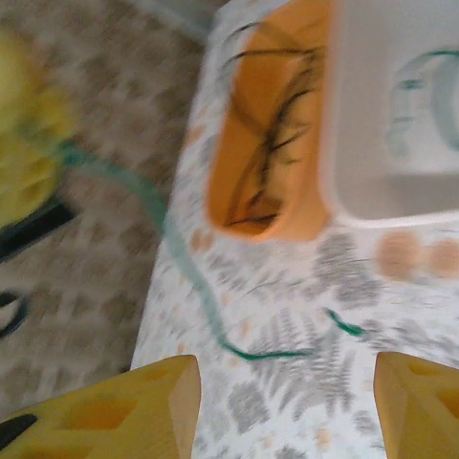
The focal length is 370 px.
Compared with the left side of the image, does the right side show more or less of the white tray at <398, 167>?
more
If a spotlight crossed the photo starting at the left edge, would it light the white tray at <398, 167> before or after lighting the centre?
after
